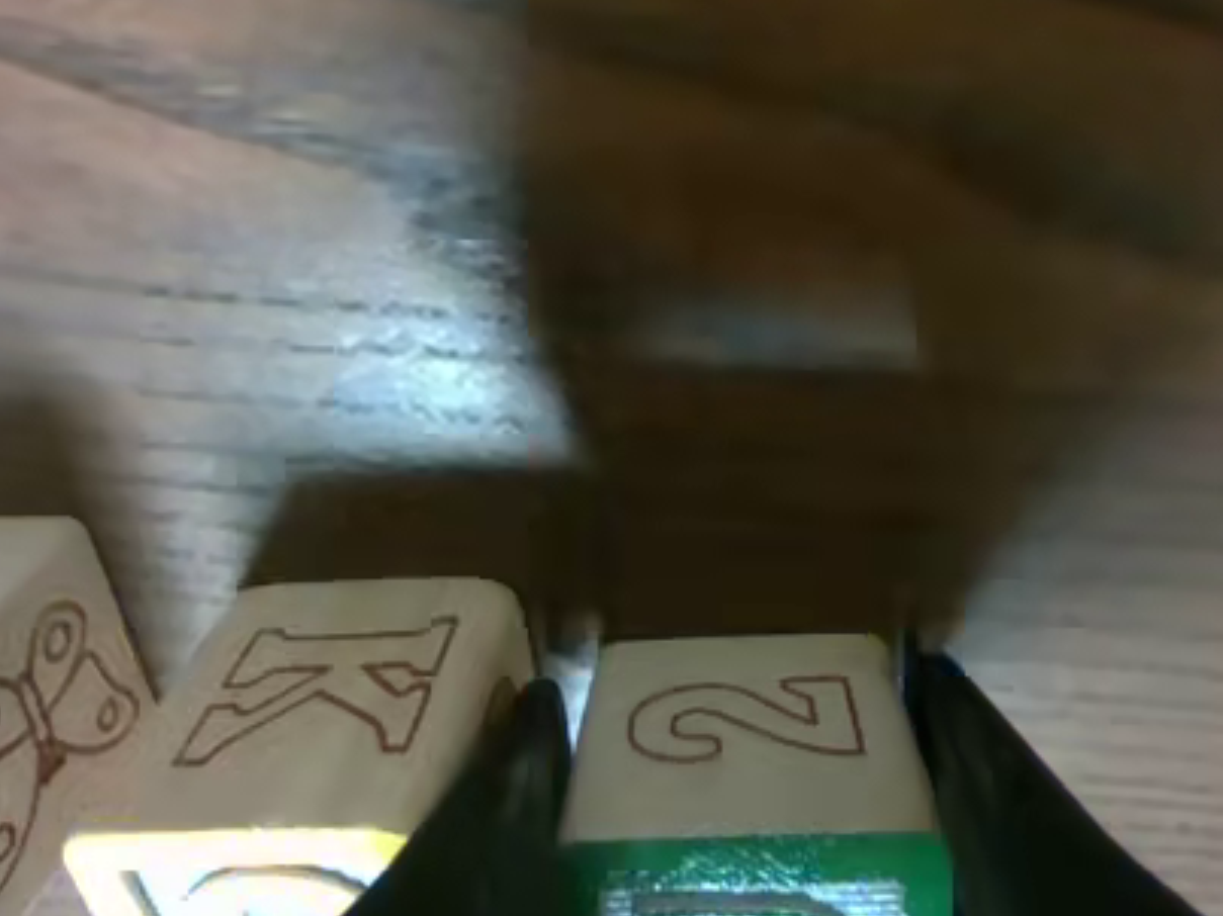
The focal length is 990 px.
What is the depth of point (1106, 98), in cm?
7.6
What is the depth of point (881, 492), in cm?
9.3
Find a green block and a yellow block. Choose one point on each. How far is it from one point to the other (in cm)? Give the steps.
Green block: at (738, 853), depth ≈ 7.3 cm
Yellow block: at (344, 732), depth ≈ 7.8 cm
Difference in the image plane ≈ 3.2 cm
Depth difference = 7.8 - 7.3 = 0.5 cm
Straight-line distance = √(difference in the image plane² + depth difference²) = √(3.2² + 0.5²) = 3.2 cm
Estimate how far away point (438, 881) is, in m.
0.06
